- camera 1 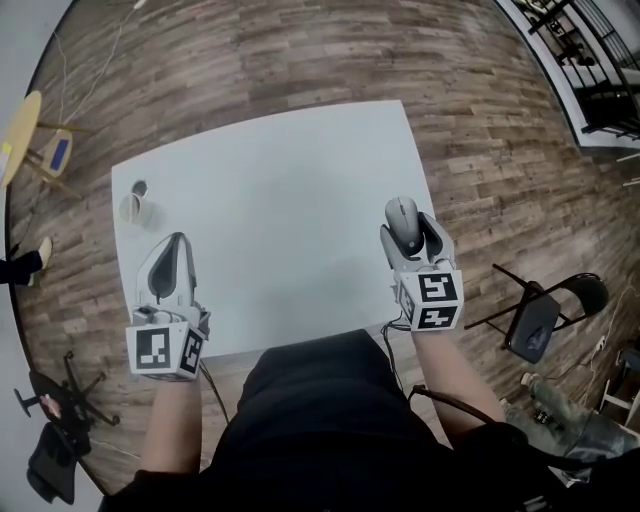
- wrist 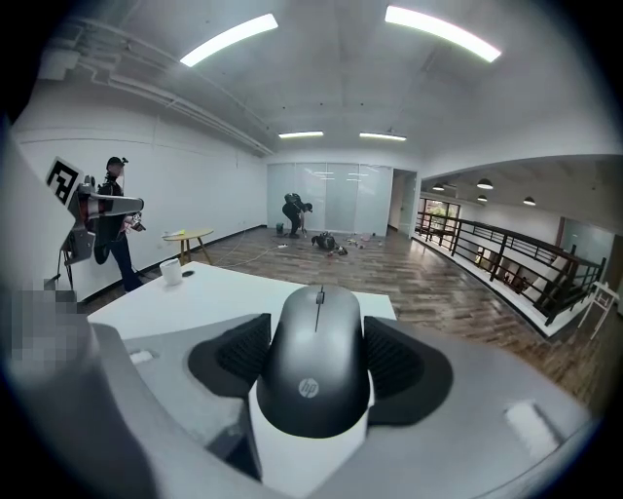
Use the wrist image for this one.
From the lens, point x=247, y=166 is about 3.7 meters away.
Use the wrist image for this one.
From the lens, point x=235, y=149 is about 3.1 meters away.
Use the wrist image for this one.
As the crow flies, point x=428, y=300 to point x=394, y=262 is 1.1 meters.
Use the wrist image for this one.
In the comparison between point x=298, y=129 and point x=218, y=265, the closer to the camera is point x=218, y=265.
